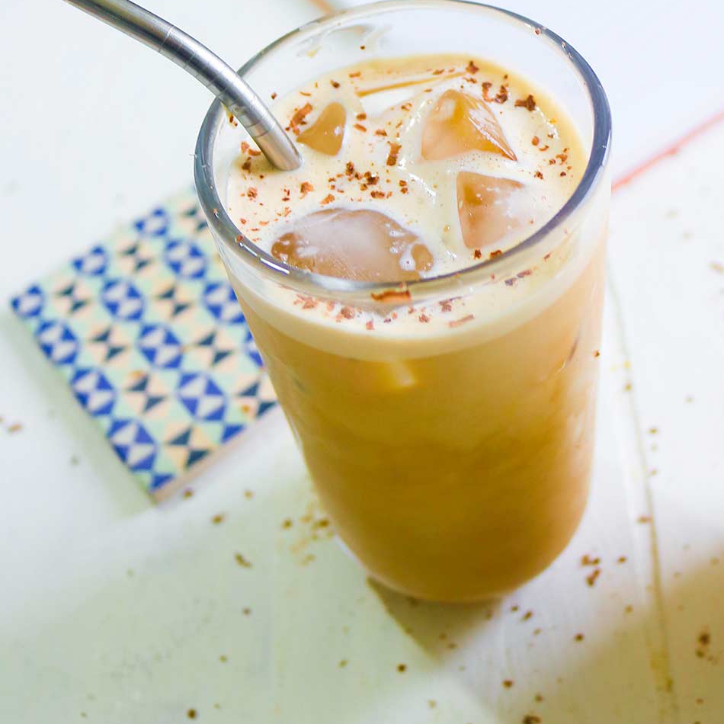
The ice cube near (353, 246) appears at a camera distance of 32.1cm.
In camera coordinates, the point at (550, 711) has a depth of 37.0cm.
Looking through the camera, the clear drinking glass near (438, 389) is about 31.7cm away.
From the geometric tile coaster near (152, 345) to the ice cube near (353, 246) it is 13.5cm.
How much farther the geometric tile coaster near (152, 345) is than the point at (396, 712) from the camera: 6.5cm.
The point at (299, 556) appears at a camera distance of 40.4cm.
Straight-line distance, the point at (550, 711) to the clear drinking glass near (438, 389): 9.6cm.
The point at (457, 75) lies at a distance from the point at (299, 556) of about 12.8cm.
